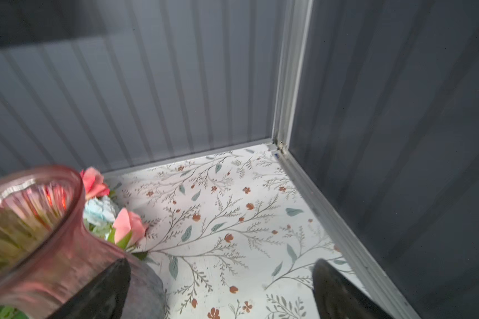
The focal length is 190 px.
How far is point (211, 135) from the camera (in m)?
0.52
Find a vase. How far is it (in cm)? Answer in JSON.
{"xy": [33, 254], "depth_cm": 10.4}
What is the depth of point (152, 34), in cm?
35.6
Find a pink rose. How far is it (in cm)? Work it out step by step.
Position in the image: (96, 188)
Endpoints: (90, 167), (98, 196)
Size in pixels = √((98 - 90)² + (196 - 167)²) = 30 px
Physical size ≈ 5.4 cm
Depth = focal length · physical size / size in pixels = 190 · 5.4 / 30 = 34.2 cm
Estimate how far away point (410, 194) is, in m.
0.24
